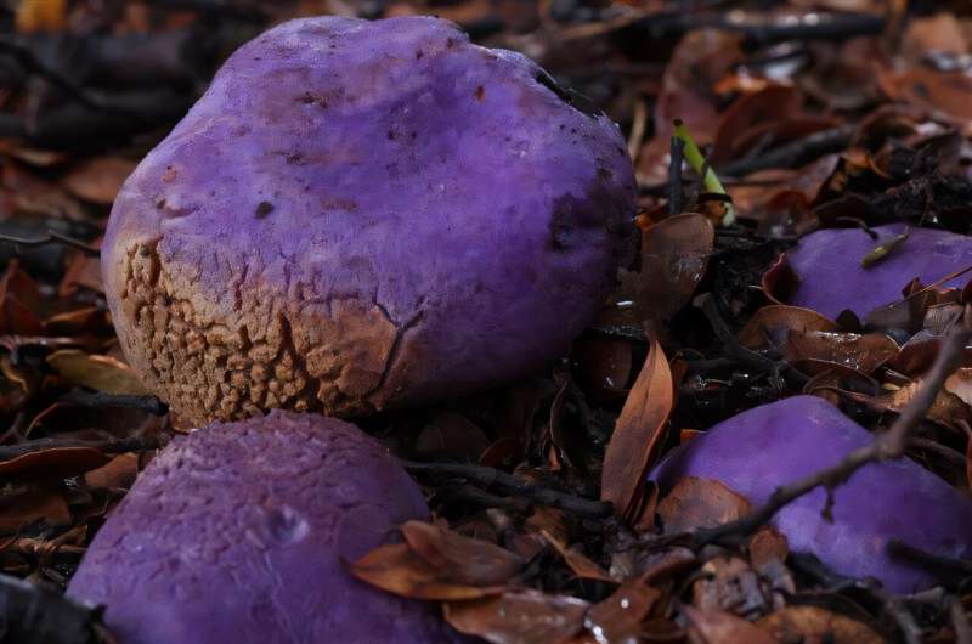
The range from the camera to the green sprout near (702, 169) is 18.4 cm.
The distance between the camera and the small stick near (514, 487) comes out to 15.0 cm.
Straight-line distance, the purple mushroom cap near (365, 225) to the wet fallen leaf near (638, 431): 3.0 cm.
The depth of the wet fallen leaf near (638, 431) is 15.0 cm.
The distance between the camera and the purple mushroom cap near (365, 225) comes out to 14.9 cm.
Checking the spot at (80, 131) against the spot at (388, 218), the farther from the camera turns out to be the spot at (80, 131).
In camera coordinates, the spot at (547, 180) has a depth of 15.3 cm.
